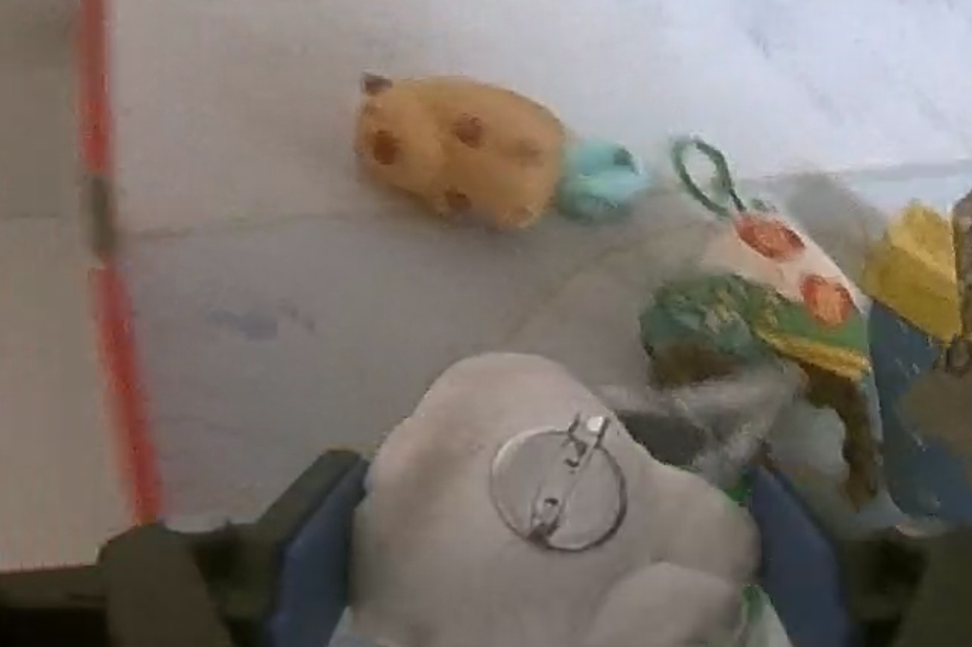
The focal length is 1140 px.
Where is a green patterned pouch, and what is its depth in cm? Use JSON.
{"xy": [761, 303], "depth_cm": 36.5}
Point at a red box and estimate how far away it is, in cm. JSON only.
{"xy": [93, 243], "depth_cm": 23.9}
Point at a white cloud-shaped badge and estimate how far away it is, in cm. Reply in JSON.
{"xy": [549, 531], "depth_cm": 13.6}
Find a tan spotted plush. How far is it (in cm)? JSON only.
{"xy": [466, 152], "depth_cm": 38.1}
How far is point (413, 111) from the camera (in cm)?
38.5
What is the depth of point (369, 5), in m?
0.49
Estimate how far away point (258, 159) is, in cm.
40.6
